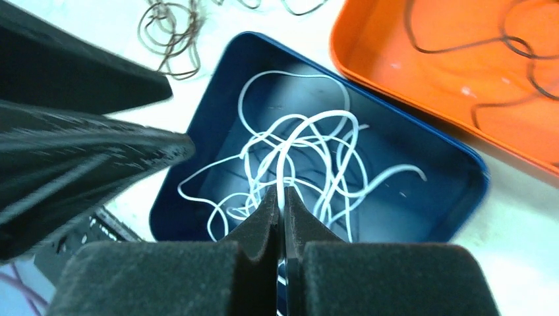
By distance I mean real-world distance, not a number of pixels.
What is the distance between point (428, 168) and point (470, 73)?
0.224ft

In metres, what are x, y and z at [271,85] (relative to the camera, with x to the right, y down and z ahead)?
(-0.011, -0.066, 0.247)

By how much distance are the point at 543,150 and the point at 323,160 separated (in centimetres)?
14.1

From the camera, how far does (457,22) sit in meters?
0.190

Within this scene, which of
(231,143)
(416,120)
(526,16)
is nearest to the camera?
(416,120)

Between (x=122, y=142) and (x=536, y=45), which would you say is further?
(x=536, y=45)

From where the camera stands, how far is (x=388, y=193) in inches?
8.40

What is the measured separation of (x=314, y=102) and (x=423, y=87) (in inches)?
3.16

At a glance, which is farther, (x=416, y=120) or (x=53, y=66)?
(x=416, y=120)

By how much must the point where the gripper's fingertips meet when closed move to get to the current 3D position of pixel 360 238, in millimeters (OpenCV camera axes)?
(61, 44, 73)

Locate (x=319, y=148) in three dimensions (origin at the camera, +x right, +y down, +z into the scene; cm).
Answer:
(2.7, -1.1, 22.9)

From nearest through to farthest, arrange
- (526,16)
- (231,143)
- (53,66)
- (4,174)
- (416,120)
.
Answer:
(4,174)
(53,66)
(416,120)
(526,16)
(231,143)

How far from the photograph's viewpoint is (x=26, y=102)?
4.71 inches

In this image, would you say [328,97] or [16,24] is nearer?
[16,24]

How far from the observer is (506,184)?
185 millimetres

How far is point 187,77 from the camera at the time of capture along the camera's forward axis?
0.284 m

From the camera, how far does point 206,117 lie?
224mm

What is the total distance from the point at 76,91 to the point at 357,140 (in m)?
0.177

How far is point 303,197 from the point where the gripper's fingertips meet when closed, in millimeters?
93

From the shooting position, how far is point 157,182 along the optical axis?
31.3cm

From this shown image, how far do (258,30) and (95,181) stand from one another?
19.5 centimetres

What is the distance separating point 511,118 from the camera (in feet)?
0.592

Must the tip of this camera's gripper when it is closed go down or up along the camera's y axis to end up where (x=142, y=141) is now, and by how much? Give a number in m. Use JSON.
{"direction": "up", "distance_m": 0.023}

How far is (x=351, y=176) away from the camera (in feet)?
0.733

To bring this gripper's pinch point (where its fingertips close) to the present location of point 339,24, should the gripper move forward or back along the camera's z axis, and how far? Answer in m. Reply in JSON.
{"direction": "forward", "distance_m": 0.020}

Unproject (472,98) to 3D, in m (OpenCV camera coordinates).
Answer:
(0.125, -0.043, 0.189)

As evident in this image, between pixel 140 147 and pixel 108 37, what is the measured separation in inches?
12.10
